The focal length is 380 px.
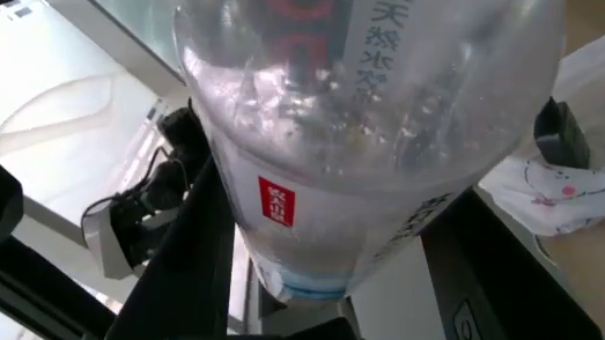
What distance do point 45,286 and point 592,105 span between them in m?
0.724

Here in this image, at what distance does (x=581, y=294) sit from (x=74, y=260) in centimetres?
162.6

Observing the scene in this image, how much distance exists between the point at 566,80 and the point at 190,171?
0.581 m

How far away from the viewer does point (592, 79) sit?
565mm

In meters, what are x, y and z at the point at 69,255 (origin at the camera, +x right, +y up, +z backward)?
(-0.942, -0.344, -1.474)

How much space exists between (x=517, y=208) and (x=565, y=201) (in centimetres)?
6.6

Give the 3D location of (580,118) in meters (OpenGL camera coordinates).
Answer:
(0.428, 0.079, -0.591)

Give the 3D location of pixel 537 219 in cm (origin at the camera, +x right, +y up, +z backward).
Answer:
(31.9, -6.7, -51.9)

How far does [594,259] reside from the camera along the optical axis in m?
0.469

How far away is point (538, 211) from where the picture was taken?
1.665 ft

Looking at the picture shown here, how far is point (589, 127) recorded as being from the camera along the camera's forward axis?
22.50 inches

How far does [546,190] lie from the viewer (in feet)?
1.638

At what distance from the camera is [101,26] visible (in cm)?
282.1

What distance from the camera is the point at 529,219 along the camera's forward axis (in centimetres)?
53.1

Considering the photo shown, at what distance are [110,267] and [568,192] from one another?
0.700 m

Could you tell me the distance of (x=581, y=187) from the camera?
477 millimetres

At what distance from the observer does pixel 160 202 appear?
60.8cm
